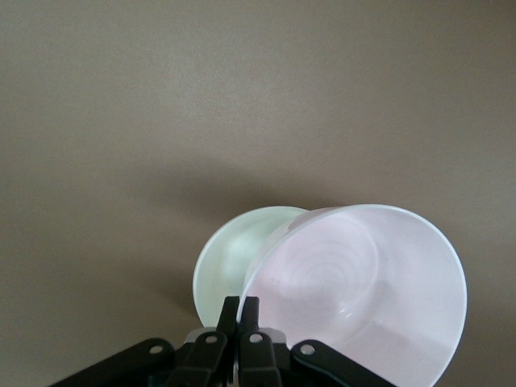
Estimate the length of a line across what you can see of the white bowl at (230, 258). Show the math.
True size ≈ 9.1 cm
Edge pixels: (195, 305), (273, 206)
Size in pixels = √((273 − 195)² + (305 − 206)²) = 126 px
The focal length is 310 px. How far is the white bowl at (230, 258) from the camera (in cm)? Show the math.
Distance = focal length × true size ÷ size in pixels = 310 × 9.1 ÷ 126 = 22.4 cm
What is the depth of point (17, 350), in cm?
27.7
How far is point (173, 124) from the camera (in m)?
0.241
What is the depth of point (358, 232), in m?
0.201
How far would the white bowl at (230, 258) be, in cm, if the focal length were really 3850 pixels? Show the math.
Distance = focal length × true size ÷ size in pixels = 3850 × 9.1 ÷ 126 = 278.1 cm
